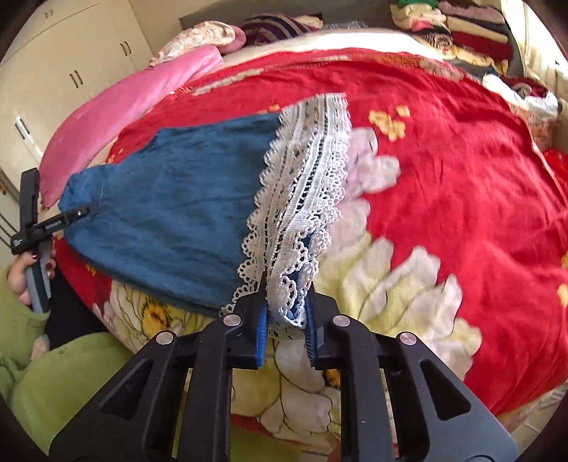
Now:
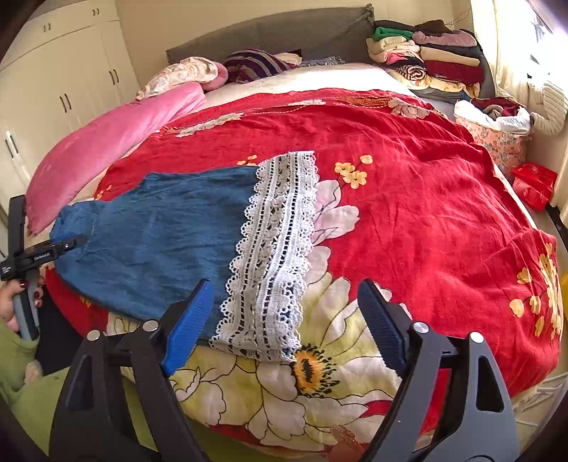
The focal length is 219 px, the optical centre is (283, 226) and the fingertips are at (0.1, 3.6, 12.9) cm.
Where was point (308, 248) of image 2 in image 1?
[337, 190]
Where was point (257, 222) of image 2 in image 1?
[278, 168]
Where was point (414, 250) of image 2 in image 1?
[463, 214]
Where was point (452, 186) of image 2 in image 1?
[495, 150]
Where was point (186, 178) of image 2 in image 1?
[200, 129]
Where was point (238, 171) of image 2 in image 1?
[258, 118]
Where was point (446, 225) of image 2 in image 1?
[492, 191]
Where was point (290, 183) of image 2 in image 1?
[318, 125]
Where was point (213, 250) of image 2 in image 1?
[229, 205]
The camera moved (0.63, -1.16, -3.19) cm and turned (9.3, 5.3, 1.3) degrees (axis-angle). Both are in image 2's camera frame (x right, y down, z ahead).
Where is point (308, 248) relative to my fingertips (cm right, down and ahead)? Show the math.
Match in image 1: (337, 190)
Lens distortion: too large to triangulate
Depth by eye ≈ 17.6 cm
Right of the camera = (x - centre x) * depth / focal length = (308 - 283) * 17.6 / 219 = 2.0 cm
Down from the camera = (y - centre y) * depth / focal length = (248 - 226) * 17.6 / 219 = 1.8 cm
Offset = (right, down, depth) - fingertips = (2.0, 1.8, 17.6) - (0.1, 3.6, 12.9) = (1.9, -1.8, 4.7) cm
Between the fingers? no
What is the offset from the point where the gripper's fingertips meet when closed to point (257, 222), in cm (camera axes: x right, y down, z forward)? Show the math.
Match in image 1: (278, 168)
Lens distortion: too large to triangulate
Depth by eye ≈ 20.2 cm
Right of the camera = (x - centre x) * depth / focal length = (257 - 283) * 20.2 / 219 = -2.4 cm
Down from the camera = (y - centre y) * depth / focal length = (222 - 226) * 20.2 / 219 = -0.4 cm
Offset = (right, down, depth) - fingertips = (-2.4, -0.4, 20.2) - (0.1, 3.6, 12.9) = (-2.5, -4.0, 7.3) cm
Between the fingers? no
